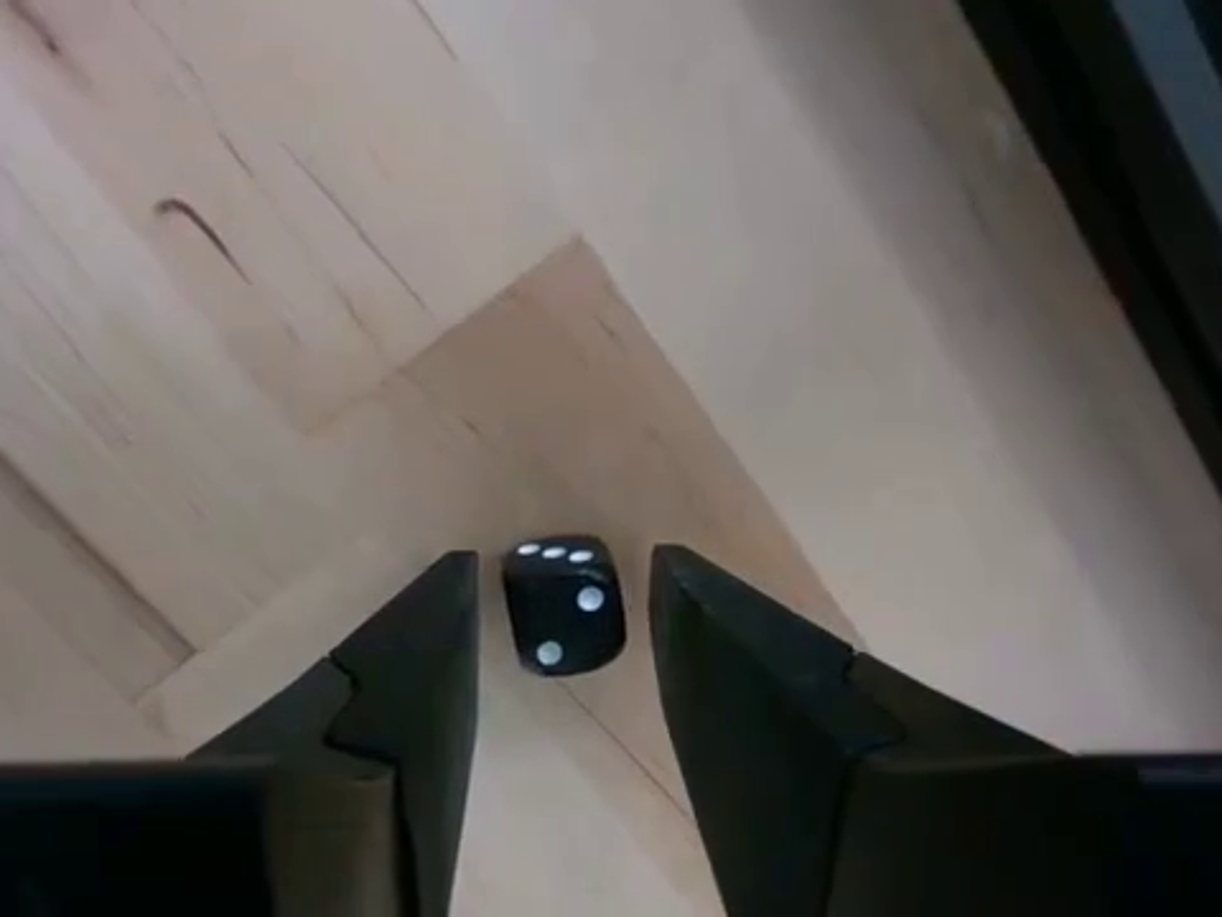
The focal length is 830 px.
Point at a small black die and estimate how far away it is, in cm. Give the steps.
Location: (561, 607)
Opposite edges: (552, 538), (579, 673)
Span in pixels = √((579 − 552)² + (673 − 538)²) = 138 px
Physical span ≈ 1.7 cm
Distance = focal length × physical span ÷ span in pixels = 830 × 1.7 ÷ 138 = 10.2 cm
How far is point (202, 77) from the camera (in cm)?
10.0
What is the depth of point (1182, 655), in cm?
12.5
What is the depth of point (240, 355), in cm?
10.8
